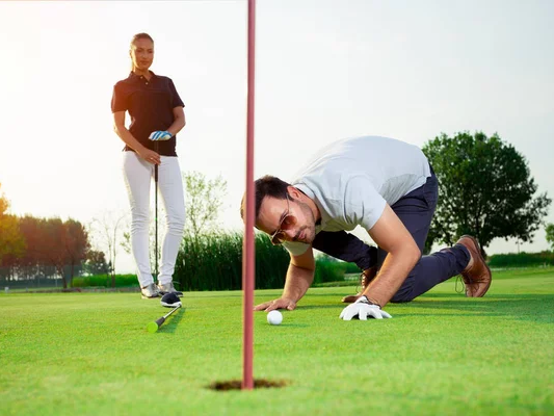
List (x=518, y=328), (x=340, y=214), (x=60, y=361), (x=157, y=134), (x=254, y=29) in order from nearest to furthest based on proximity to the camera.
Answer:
(x=254, y=29) → (x=60, y=361) → (x=518, y=328) → (x=340, y=214) → (x=157, y=134)

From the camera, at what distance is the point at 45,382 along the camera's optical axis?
1.79 meters

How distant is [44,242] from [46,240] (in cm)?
15

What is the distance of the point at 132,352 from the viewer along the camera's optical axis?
2.30m

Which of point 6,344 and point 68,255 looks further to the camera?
point 68,255

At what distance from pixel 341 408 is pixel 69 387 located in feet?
2.66

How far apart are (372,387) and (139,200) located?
470 cm

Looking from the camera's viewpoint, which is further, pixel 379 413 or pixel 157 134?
pixel 157 134

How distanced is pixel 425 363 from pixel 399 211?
256 centimetres

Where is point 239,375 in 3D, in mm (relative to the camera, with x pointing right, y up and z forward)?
(-107, -478, 1728)

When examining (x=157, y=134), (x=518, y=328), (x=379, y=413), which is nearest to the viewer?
(x=379, y=413)

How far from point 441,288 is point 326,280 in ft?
26.0

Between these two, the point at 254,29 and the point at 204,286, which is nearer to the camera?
the point at 254,29

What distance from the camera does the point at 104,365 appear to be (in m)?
2.02

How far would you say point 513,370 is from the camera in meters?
1.72

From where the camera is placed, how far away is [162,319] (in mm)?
3184

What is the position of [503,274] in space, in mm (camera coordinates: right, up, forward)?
(5563, -1621, 14987)

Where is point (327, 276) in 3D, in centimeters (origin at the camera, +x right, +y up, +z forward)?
(132, -176, 1571)

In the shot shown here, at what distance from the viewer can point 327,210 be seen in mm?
3322

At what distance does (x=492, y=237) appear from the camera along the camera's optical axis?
1282 inches

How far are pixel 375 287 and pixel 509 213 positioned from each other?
105 ft

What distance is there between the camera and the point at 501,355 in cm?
199

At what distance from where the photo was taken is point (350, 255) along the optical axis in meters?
4.56
